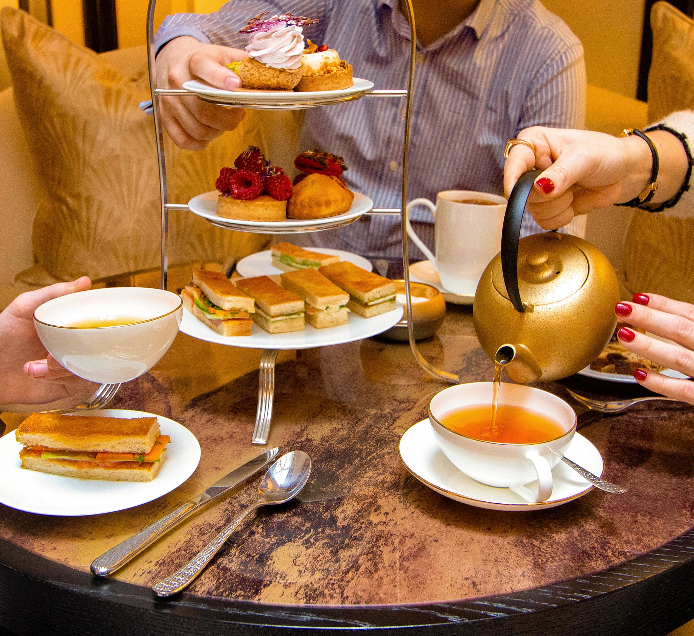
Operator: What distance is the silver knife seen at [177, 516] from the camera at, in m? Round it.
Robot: ~0.78 m
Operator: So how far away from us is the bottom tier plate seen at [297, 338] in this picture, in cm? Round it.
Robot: ~98 cm
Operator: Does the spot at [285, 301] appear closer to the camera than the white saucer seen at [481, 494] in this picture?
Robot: No
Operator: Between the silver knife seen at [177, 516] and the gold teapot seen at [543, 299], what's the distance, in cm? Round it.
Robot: ~35 cm
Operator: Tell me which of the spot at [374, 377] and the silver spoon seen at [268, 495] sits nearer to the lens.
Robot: The silver spoon seen at [268, 495]
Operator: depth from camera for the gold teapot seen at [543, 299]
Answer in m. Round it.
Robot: ~0.86 m
